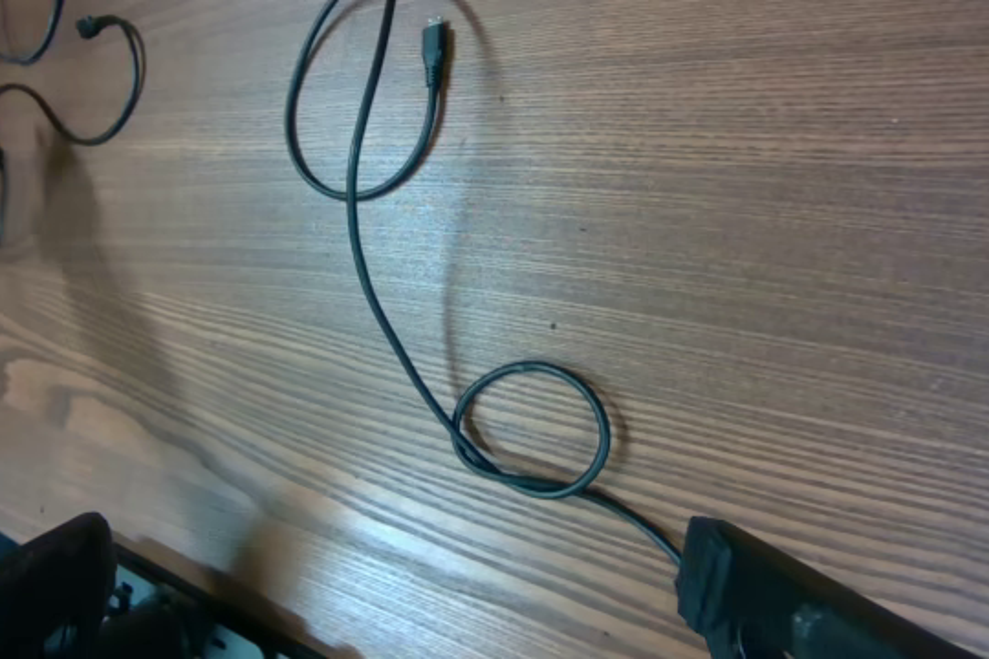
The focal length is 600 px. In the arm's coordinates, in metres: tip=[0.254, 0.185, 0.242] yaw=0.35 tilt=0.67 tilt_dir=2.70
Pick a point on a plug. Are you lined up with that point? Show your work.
Plug: at (436, 30)
Spot straight below the gripper: (640, 409)
Error right in the image ≈ -0.117 m
Error up in the image ≈ 0.230 m
Image right, in the arm's axes = (cos(yaw), sin(yaw)) = (cos(0.35), sin(0.35)) = (0.939, 0.343)
Image up, in the arm's axes = (-sin(yaw), cos(yaw)) = (-0.343, 0.939)
Move = error right · image right + error up · image up = -0.117 · (0.939, 0.343) + 0.230 · (-0.343, 0.939) = (-0.189, 0.176) m
Target = tip + move = (0.254, 0.185) + (-0.189, 0.176) = (0.065, 0.361) m
Length of the move = √((-0.189)² + 0.176²) = 0.258 m
Lined up (within 0.02 m)? 0.258 ≥ 0.02, so no
